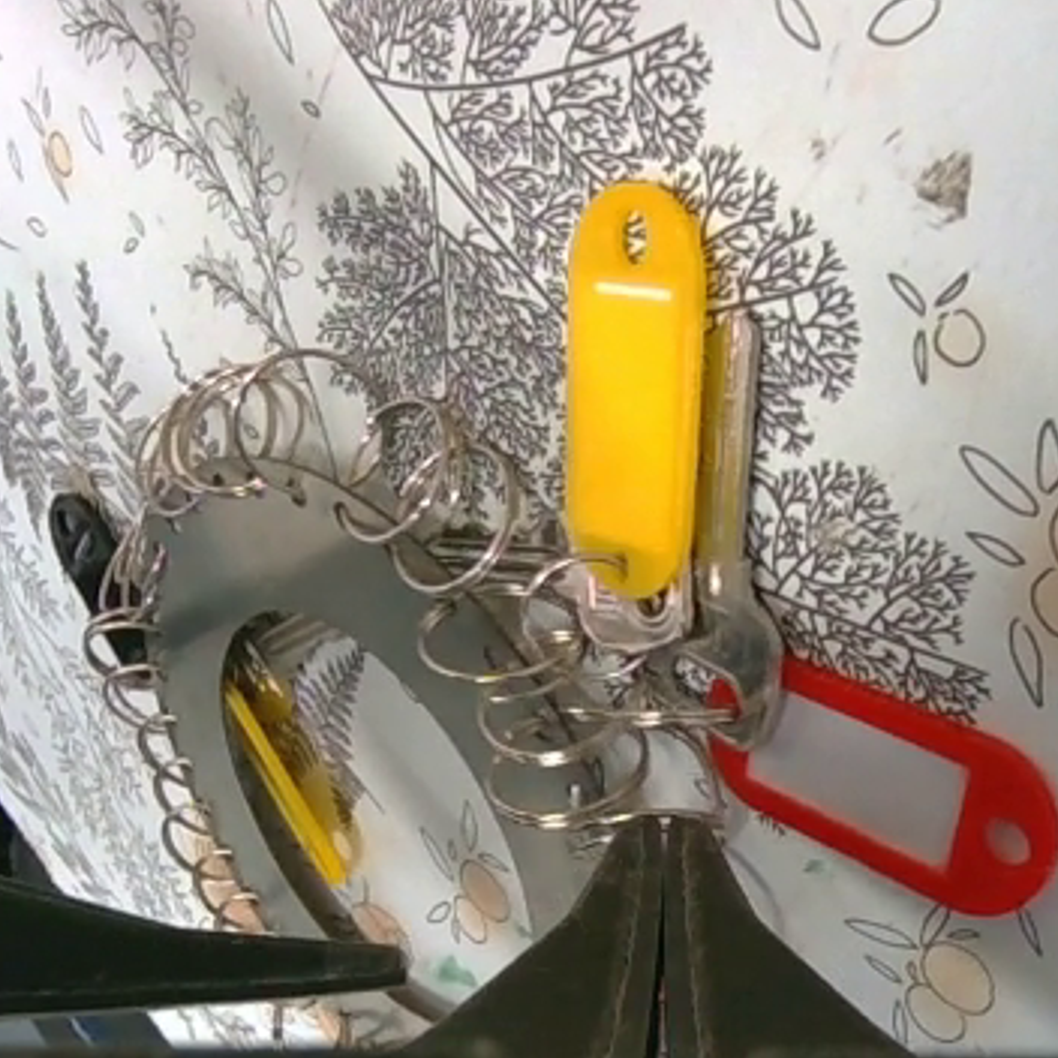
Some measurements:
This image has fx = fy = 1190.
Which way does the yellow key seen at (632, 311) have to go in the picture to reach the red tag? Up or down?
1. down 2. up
1
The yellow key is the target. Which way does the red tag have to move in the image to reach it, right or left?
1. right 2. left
2
